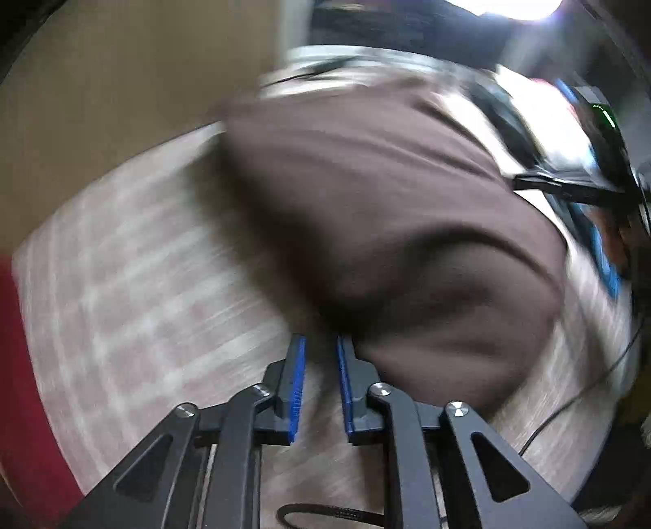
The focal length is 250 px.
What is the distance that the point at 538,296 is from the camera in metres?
0.099

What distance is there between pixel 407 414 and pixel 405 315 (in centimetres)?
4.9

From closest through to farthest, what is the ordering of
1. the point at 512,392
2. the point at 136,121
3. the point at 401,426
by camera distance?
1. the point at 401,426
2. the point at 512,392
3. the point at 136,121

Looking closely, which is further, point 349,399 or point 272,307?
point 272,307

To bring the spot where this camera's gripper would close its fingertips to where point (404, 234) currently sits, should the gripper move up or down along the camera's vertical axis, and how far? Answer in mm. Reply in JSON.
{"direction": "up", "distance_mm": 52}

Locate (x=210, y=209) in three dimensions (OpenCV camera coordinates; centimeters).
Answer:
(-7.4, -4.3, 15.0)

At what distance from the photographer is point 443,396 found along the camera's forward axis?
0.090 metres

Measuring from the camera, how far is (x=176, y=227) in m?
0.141

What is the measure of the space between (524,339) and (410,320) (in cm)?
6.6

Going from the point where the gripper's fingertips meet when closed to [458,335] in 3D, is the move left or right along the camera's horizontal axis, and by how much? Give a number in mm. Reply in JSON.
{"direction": "right", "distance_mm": 61}

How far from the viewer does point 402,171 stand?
130 millimetres

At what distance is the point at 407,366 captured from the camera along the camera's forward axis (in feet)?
0.316

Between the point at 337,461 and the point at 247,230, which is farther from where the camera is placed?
the point at 247,230

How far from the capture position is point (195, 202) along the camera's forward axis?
0.494ft

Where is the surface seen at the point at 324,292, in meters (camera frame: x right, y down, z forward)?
(0.001, 0.008, 0.114)

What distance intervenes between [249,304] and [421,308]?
0.086 metres

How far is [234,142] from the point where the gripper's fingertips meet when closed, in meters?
0.132

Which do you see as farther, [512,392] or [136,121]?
[136,121]

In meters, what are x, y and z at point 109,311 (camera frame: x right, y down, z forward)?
(-0.132, 0.023, 0.112)

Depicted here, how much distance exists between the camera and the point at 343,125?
14.8cm

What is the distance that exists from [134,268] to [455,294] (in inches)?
7.11

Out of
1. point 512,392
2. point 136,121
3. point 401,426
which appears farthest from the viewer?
point 136,121

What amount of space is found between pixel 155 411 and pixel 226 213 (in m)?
0.127

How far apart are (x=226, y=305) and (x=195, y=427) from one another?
0.076 metres

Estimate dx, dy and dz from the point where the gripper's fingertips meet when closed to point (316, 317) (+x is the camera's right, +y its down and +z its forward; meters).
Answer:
(-0.003, -0.012, 0.002)

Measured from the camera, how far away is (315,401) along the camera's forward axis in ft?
0.373

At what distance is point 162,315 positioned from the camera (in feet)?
0.388
